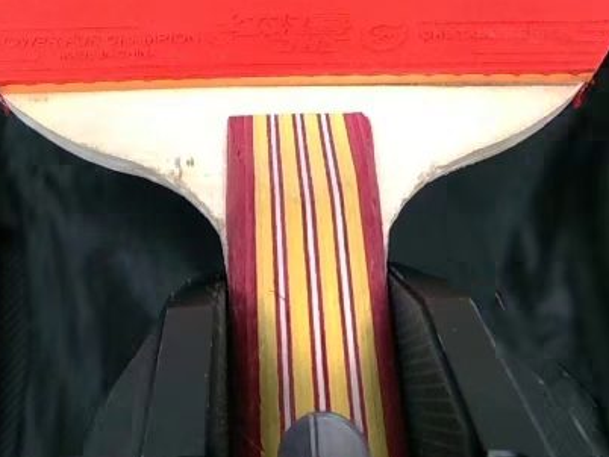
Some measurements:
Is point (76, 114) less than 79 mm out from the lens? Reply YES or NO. NO.
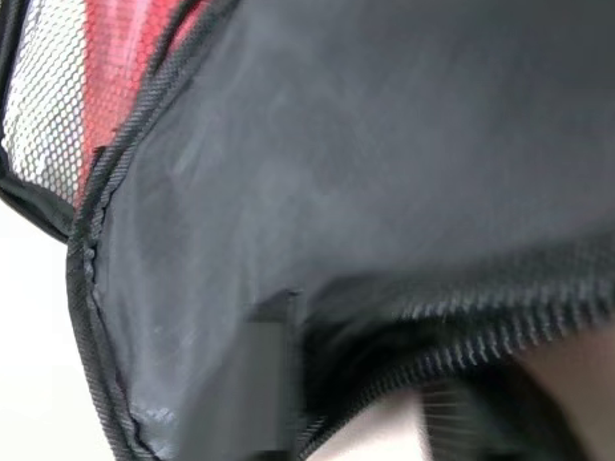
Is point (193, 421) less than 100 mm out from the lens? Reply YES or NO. YES.
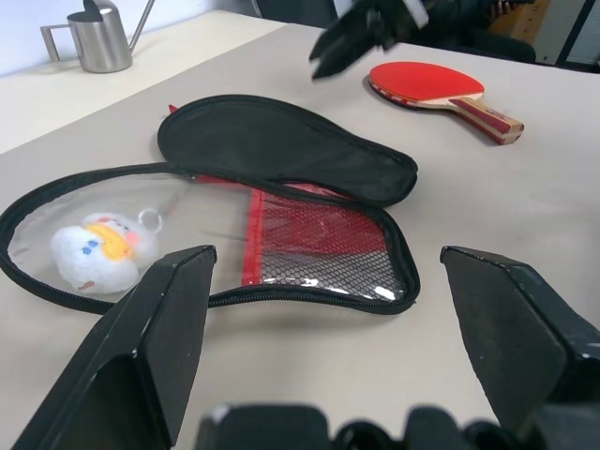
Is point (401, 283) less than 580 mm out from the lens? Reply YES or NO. YES.
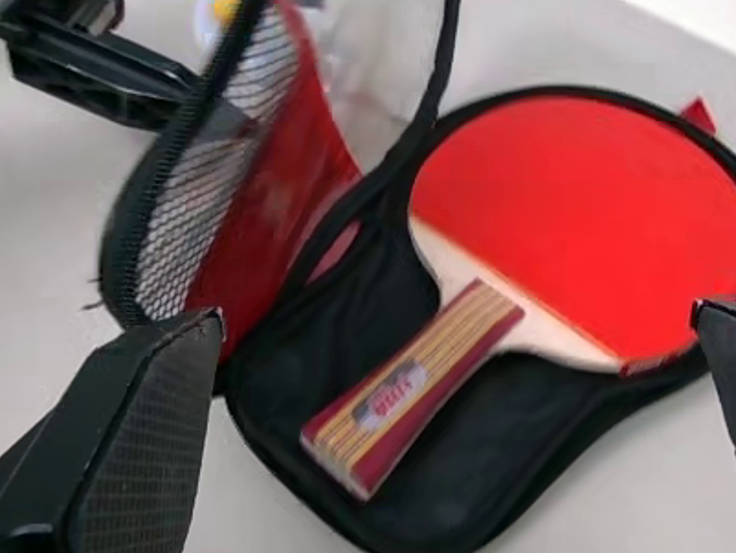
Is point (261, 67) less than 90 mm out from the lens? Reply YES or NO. NO.
